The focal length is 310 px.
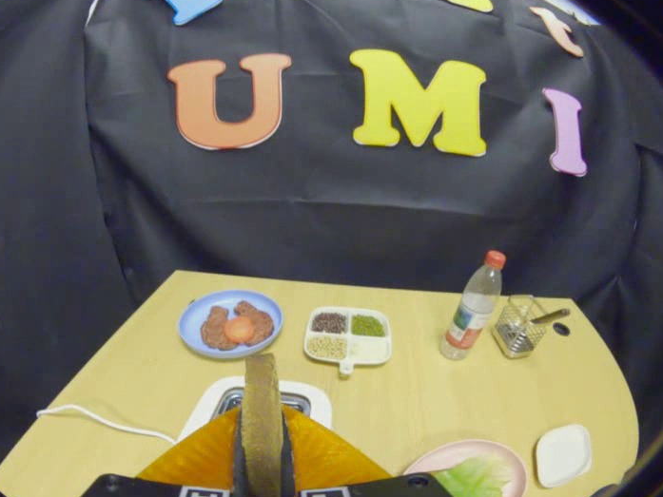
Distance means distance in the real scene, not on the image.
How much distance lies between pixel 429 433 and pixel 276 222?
0.660 m

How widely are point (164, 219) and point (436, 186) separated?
2.472 feet

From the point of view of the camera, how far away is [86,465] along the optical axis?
0.194 metres

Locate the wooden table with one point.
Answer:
(397, 400)

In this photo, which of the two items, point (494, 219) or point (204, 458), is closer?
point (204, 458)

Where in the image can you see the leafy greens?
[475, 486]

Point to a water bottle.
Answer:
(473, 307)

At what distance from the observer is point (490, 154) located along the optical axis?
2.388 feet

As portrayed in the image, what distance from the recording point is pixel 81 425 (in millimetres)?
255

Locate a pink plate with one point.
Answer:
(511, 457)

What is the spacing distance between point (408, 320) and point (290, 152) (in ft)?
1.750

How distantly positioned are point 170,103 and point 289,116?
323mm

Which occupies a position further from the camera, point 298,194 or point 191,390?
point 298,194

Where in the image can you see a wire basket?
(518, 326)

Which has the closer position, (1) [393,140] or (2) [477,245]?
(1) [393,140]

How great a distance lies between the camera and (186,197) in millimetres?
744

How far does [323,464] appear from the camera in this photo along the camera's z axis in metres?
0.079

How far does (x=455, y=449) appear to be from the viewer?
11.83 inches

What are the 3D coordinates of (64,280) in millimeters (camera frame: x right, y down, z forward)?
(-693, 83, 574)

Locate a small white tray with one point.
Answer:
(563, 454)

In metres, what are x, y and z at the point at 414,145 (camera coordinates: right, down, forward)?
(0.224, -0.304, 0.735)

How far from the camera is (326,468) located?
76 mm

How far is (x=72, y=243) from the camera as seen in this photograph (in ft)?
1.948
